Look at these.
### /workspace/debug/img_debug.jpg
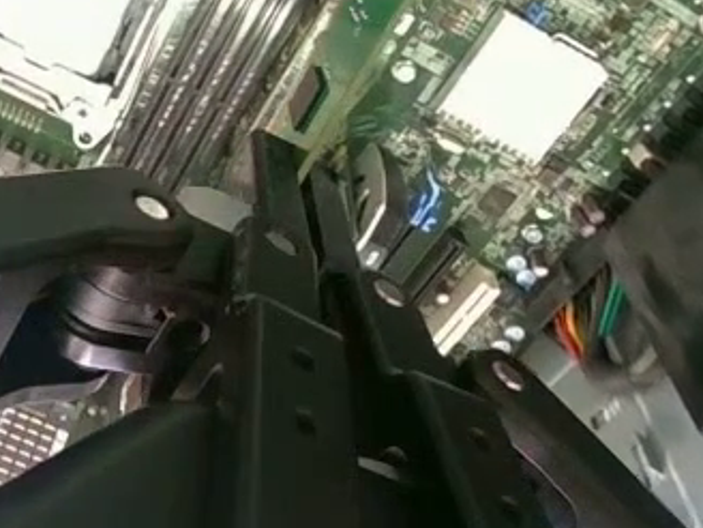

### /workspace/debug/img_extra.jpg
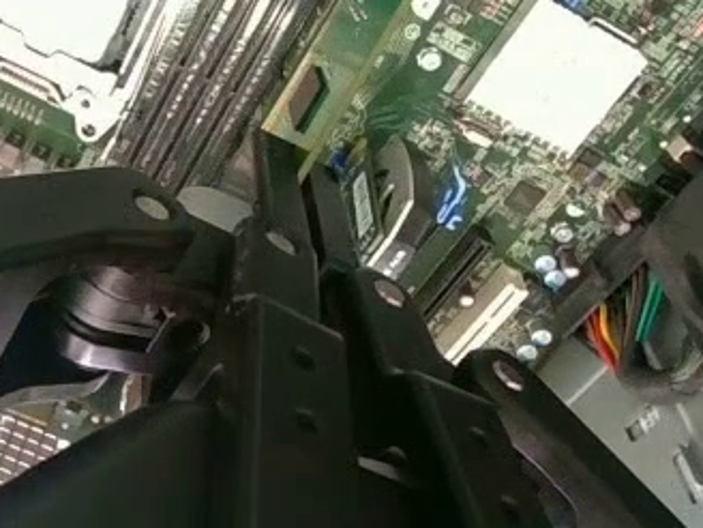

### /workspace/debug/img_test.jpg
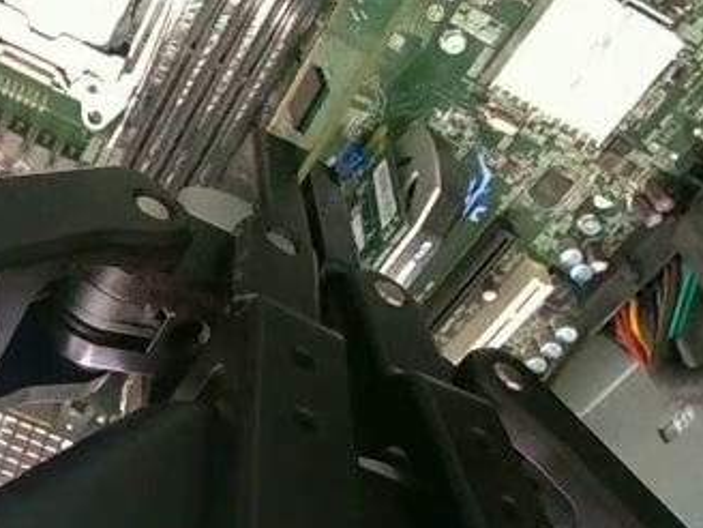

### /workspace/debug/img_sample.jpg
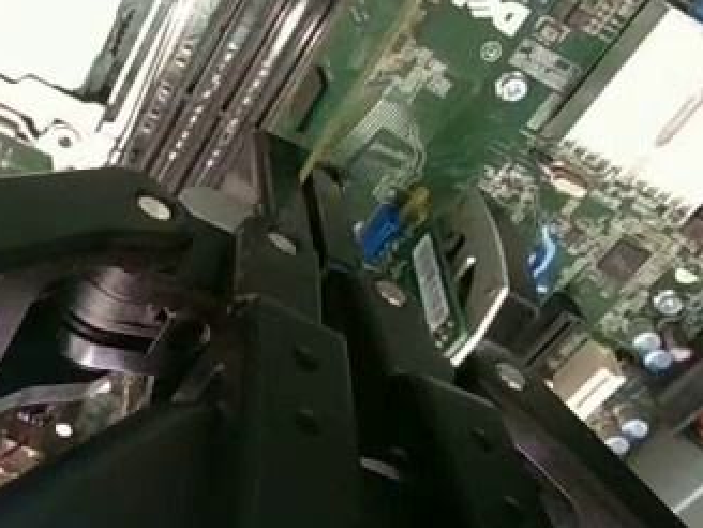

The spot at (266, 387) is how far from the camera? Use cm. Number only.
8.7
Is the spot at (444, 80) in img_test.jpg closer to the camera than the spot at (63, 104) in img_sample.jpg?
no
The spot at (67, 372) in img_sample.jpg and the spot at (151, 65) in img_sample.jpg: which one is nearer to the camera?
spot at (67, 372) in img_sample.jpg
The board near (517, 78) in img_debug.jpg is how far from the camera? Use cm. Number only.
30.6
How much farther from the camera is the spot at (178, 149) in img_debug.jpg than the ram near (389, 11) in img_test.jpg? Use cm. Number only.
5.0
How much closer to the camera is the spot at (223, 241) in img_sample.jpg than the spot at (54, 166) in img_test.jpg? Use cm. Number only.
16.5
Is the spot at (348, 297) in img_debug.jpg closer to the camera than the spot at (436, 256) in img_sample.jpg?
yes
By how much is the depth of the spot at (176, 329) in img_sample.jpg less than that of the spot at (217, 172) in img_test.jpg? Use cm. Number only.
18.4
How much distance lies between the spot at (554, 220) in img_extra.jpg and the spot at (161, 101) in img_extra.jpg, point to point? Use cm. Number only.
15.3
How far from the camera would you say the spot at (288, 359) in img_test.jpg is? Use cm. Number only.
9.3
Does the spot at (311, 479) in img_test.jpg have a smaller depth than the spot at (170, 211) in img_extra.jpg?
yes
